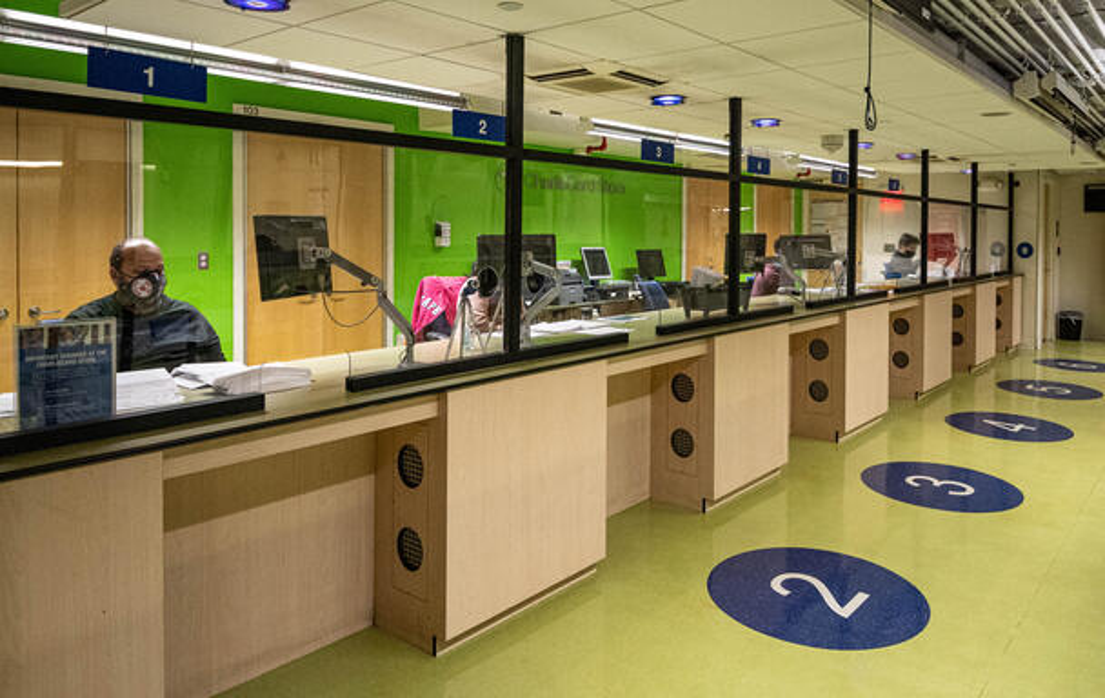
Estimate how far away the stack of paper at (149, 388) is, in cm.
255.5
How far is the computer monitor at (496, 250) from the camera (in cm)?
379.5
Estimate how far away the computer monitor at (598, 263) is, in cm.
433.8
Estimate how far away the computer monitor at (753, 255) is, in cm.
578.9
